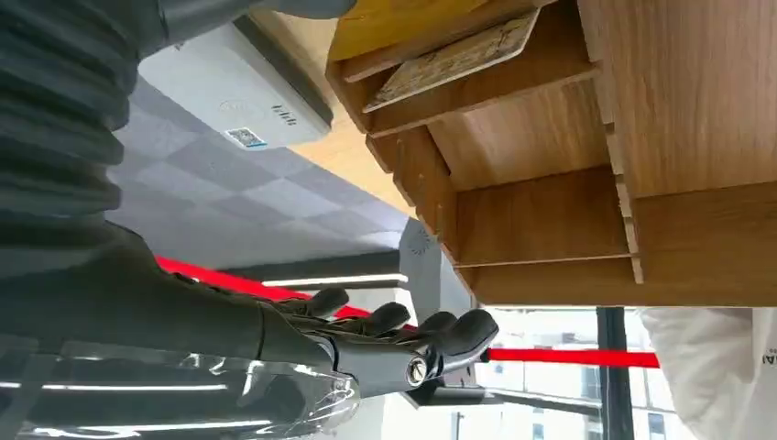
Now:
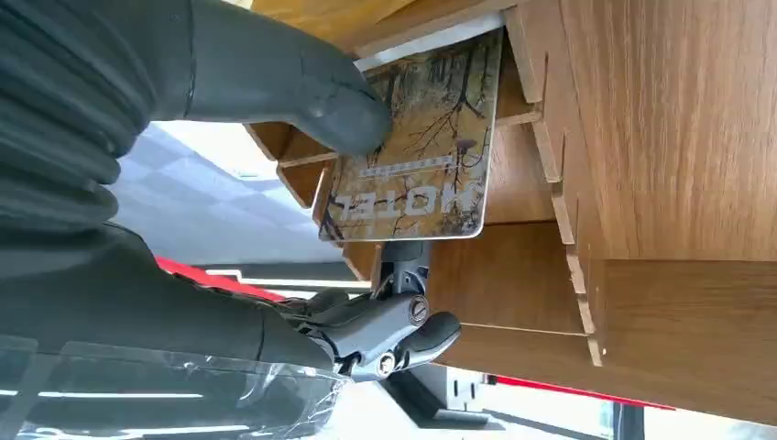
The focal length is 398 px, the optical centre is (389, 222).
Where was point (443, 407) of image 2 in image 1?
[442, 385]
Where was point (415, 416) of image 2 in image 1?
[416, 395]
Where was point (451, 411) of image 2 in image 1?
[449, 388]
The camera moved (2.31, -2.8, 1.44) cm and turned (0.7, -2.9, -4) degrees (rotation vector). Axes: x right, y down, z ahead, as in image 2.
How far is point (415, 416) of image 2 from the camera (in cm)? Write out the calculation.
Match in image 1: (416, 395)
Lens distortion: small
Without the rotation = (416, 395) rotated by (-0.7, 2.9, 4) degrees = (424, 404)
Shift in y = 404 - 416 = -12 px
Pixels from centre = 404 - 222 = 182 px
Depth = (focal length * move down - pixels from centre * move ahead) / shift = (398 * (-2.8) - 182 * 1.44) / (-12) = (-1114.4 - 262.08) / (-12) = -1376.48 / (-12) = 114.7 cm
